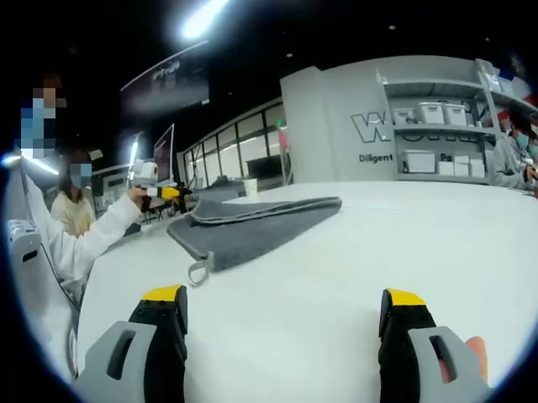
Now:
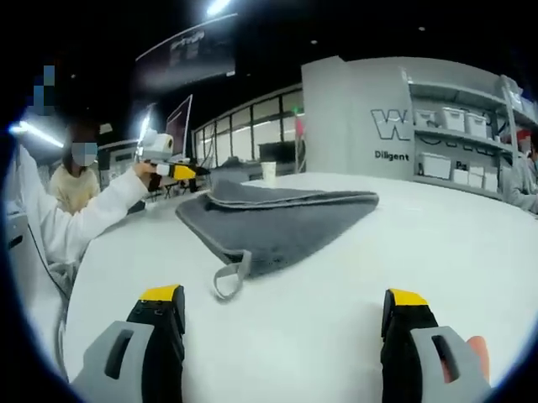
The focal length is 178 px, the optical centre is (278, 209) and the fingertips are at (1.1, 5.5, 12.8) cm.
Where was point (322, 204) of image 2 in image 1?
[286, 213]
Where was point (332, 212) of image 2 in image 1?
[294, 219]
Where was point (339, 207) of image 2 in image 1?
[301, 214]
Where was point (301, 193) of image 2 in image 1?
[270, 205]
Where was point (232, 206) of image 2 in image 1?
[211, 221]
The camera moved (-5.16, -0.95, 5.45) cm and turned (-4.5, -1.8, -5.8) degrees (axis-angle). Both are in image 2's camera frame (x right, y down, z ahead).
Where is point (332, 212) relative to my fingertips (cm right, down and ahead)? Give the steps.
Same point in image 1: (294, 219)
Lens distortion: small
With the camera's turn undone = (294, 219) rotated by (4.5, 1.8, 5.8) degrees = (299, 207)
Shift in x = 299 - 332 = -33 px
Pixels from centre = 299 - 278 = 21 px
Depth = (focal length * move right - pixels from centre * move ahead) / shift = (178 * (-5.16) - 21 * 5.45) / (-33) = (-918.48 - 114.45) / (-33) = -1032.93 / (-33) = 31.3 cm
Right of the camera ~ 9.7 cm
Down from the camera ~ 0.5 cm
From the fingertips = (right, down, depth) - fingertips = (9.7, 0.5, 31.3) - (1.1, 5.5, 12.8) = (8.6, -5.0, 18.5) cm
Is that point where the fingertips would close? no
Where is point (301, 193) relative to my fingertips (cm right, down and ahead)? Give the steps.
Same point in image 1: (270, 205)
Lens distortion: small
With the camera's turn undone = (270, 205) rotated by (4.5, 1.8, 5.8) degrees = (277, 190)
Shift in x = 277 - 301 = -24 px
Pixels from centre = 277 - 278 = -1 px
Depth = (focal length * move right - pixels from centre * move ahead) / shift = (178 * (-5.16) - (-1) * 5.45) / (-24) = (-918.48 - (-5.45)) / (-24) = -913.03 / (-24) = 38.0 cm
Right of the camera = (x - centre x) * depth / focal length = (301 - 278) * 38.0 / 178 = 4.9 cm
Down from the camera = (y - centre y) * depth / focal length = (193 - 209) * 38.0 / 178 = -3.4 cm
From the fingertips = (right, down, depth) - fingertips = (4.9, -3.4, 38.0) - (1.1, 5.5, 12.8) = (3.8, -8.9, 25.2) cm
Is that point where the fingertips would close? no
